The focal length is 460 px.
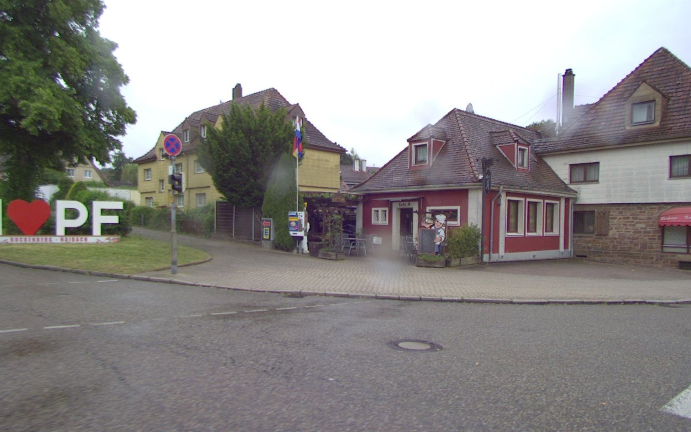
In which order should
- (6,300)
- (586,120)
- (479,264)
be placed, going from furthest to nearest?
(586,120)
(479,264)
(6,300)

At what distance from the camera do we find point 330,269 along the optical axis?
15.7 metres

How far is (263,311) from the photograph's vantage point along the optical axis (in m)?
8.74

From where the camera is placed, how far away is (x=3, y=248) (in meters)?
16.0

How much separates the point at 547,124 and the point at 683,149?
9535 mm

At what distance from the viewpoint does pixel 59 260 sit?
14377 mm

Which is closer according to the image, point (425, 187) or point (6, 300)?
point (6, 300)

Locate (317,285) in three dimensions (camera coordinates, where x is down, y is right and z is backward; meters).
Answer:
(1.81, -0.77, -12.48)

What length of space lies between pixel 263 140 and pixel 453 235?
9.34 meters

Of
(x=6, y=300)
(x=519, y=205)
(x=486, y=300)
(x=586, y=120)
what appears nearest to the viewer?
(x=6, y=300)

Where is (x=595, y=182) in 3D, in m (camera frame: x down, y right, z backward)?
(-1.67, 13.35, -25.64)

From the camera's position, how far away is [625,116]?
25.7 meters

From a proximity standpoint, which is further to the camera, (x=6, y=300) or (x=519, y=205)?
(x=519, y=205)

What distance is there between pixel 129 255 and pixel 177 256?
167 cm

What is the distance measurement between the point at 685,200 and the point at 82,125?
31489 mm

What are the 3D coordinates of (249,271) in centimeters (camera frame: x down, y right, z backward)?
(168, -304, -1438)

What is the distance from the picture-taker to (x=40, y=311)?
7.92 meters

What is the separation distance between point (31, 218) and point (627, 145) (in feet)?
92.8

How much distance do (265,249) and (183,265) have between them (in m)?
6.30

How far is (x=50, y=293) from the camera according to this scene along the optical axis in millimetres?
9880

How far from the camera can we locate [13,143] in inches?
939

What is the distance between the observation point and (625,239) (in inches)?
974
